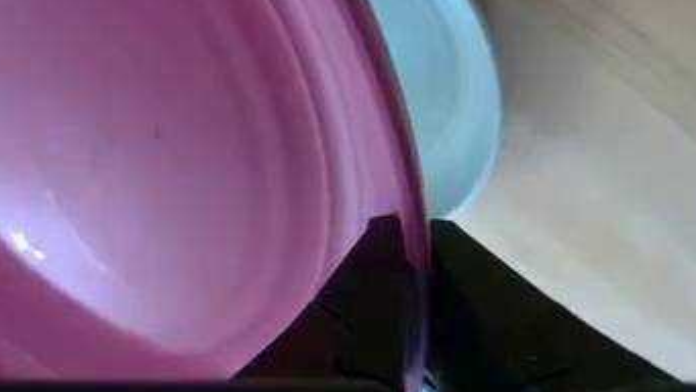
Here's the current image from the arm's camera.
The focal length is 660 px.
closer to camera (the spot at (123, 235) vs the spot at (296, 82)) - The spot at (296, 82).
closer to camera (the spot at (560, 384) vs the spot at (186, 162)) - The spot at (560, 384).
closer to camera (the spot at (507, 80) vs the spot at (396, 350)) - The spot at (396, 350).
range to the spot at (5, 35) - 155 mm.
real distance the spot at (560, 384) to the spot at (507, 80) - 255 mm.
